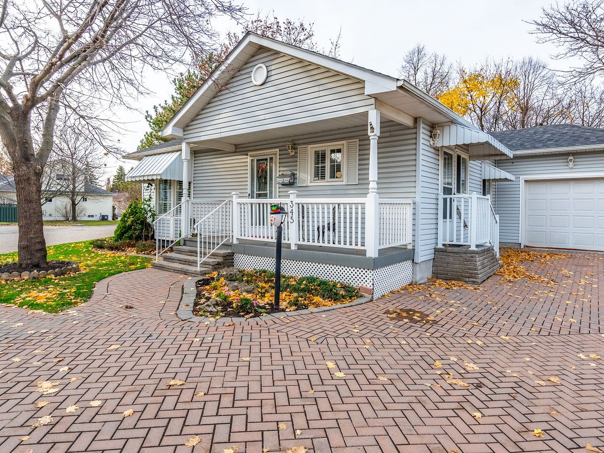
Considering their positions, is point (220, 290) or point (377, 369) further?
point (220, 290)

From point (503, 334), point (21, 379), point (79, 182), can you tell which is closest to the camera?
point (21, 379)

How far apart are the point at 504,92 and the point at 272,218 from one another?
24.2m

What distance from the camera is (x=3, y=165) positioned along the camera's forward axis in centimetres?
3577

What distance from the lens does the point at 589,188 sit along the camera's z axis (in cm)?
1167

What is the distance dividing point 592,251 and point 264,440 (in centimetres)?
1381

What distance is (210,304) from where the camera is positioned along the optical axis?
5890mm

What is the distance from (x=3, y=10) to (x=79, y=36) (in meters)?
1.54

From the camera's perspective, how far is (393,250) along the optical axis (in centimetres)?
759

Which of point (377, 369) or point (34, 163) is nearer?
point (377, 369)

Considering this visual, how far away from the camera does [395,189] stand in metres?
8.14

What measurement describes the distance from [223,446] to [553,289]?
7.74 meters

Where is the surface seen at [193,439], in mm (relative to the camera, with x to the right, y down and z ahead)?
(-775, 1523, 2572)

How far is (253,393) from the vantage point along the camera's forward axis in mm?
3200

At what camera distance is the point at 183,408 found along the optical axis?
297 centimetres

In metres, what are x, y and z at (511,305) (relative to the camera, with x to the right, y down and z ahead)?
(3.81, 1.43, 6.20)

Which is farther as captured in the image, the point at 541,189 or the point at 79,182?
the point at 79,182

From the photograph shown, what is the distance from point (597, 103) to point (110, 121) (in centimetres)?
3015

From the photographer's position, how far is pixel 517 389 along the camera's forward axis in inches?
132

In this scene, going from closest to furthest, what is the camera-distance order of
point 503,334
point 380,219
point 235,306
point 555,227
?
point 503,334 < point 235,306 < point 380,219 < point 555,227

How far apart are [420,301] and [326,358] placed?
308 cm

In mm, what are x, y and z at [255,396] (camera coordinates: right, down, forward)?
(-408, 1506, 3141)

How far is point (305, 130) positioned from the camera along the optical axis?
8.84m
